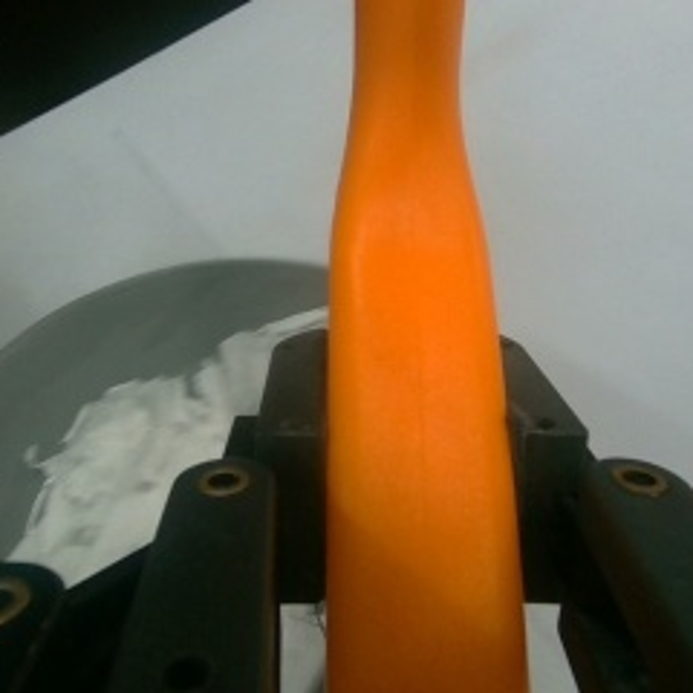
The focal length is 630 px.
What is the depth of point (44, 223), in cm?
29.4
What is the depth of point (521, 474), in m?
0.078
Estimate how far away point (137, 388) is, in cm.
22.0
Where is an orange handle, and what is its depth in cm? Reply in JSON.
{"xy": [425, 630], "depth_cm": 6.9}
